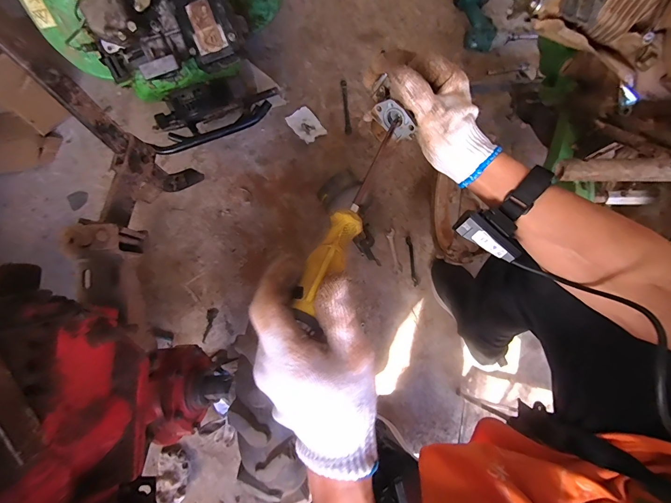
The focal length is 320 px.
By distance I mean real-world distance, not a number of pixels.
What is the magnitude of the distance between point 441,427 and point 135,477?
0.629 meters

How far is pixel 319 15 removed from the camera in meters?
1.124

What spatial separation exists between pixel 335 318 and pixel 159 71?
63.5 centimetres

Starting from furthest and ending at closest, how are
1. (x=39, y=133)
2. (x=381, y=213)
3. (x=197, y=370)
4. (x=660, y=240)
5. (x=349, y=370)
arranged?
(x=39, y=133) > (x=381, y=213) > (x=197, y=370) > (x=660, y=240) > (x=349, y=370)

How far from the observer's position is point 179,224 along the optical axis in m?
0.935

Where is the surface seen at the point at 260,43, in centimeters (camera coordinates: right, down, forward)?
(-25.9, -71.6, 111.7)

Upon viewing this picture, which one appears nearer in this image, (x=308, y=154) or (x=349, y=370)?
(x=349, y=370)

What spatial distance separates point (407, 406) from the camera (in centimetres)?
78.5

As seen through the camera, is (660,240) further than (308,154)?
No

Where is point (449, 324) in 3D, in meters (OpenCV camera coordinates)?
(0.290, 0.185, 0.825)

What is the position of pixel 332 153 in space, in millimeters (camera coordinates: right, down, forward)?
(-10, -303, 999)

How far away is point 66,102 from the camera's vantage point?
45.8cm

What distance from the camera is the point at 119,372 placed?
0.453m

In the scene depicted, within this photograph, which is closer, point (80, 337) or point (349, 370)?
point (349, 370)

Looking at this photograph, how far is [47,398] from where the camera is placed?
1.149ft

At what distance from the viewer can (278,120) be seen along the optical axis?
1.031 meters

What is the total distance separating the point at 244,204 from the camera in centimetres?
95.8

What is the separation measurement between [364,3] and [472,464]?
1357mm

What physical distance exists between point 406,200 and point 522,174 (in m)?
0.592

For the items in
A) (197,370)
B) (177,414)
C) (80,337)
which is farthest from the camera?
(197,370)

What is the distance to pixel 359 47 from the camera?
3.530 feet

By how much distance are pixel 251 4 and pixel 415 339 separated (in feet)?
3.291

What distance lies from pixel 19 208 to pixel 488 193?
4.234ft
